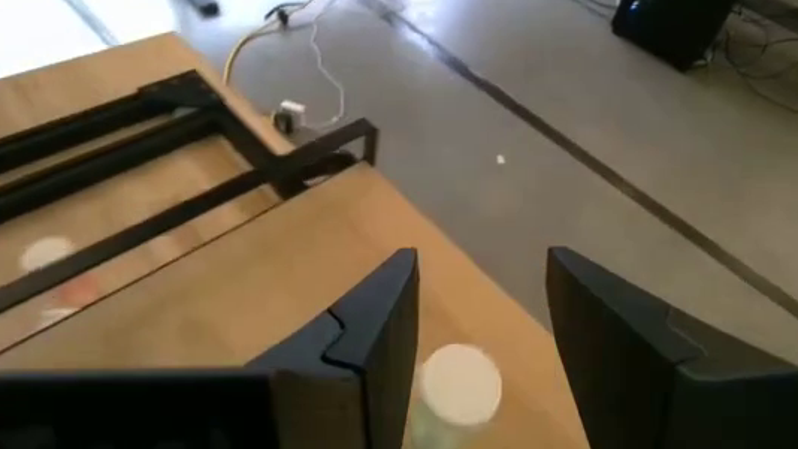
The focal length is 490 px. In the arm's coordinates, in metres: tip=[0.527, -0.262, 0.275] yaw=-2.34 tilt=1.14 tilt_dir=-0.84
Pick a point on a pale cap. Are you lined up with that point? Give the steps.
Pale cap: at (458, 380)
Going straight down, the gripper lands at: (448, 381)
Offset right in the image: about 0.004 m
Offset up in the image: about 0.001 m
Image right, in the arm's axes = (cos(yaw), sin(yaw)) = (cos(-2.34), sin(-2.34)) = (-0.696, -0.718)
Image up, in the arm's axes = (-sin(yaw), cos(yaw)) = (0.718, -0.696)
Move = offset right * image right + offset up * image up = 0.004 * (-0.696, -0.718) + 0.001 * (0.718, -0.696) = (-0.002, -0.004) m
New position = tip + move = (0.527, -0.262) + (-0.002, -0.004) = (0.525, -0.266) m
Distance to move = sqrt((-0.002)^2 + (-0.004)^2) = 0.004 m
Lined up (within 0.02 m)? 0.004 < 0.02, so yes
